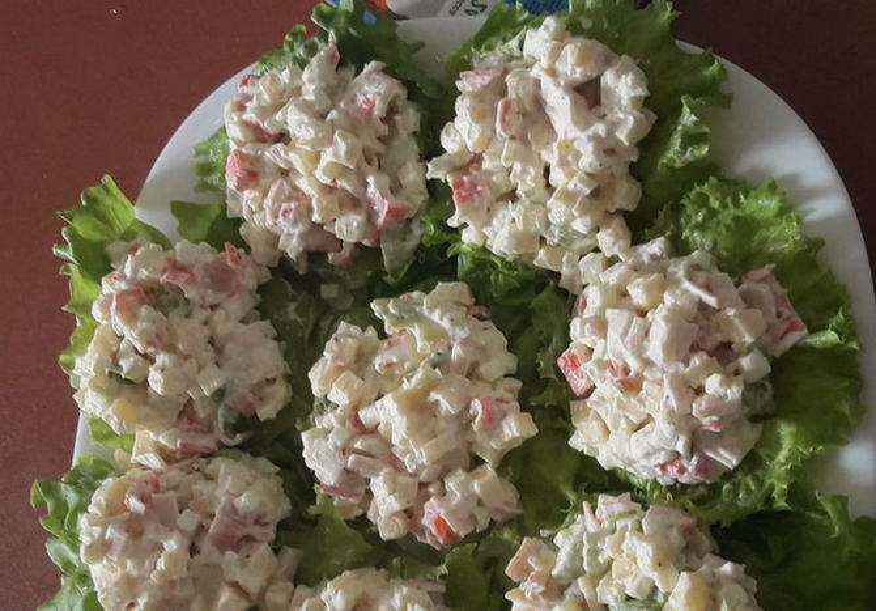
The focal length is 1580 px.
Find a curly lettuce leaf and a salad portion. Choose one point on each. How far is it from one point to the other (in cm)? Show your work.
Curly lettuce leaf: pixel (799, 369), depth ~ 47.4 cm
Salad portion: pixel (547, 148), depth ~ 50.7 cm
Difference in the image plane ~ 10.2 cm
Depth difference = 50.7 - 47.4 = 3.3 cm
Total distance = sqrt(difference in the image plane**2 + depth difference**2) = sqrt(10.2**2 + 3.3**2) = 10.7 cm
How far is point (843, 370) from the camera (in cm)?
46.9
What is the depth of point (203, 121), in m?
0.579
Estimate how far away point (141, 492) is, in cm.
52.5
